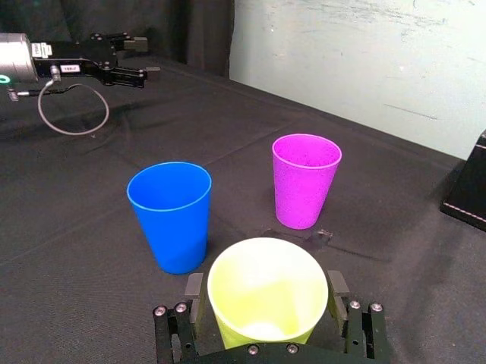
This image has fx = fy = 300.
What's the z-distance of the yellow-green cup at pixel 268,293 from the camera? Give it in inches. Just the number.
7.8
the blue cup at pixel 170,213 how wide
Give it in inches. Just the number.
2.2
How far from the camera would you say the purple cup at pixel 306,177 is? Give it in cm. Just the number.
25.8
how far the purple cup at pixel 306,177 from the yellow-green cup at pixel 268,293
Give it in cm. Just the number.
10.5
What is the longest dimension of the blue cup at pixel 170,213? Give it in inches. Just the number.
3.7
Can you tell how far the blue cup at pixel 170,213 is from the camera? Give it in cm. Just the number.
20.8
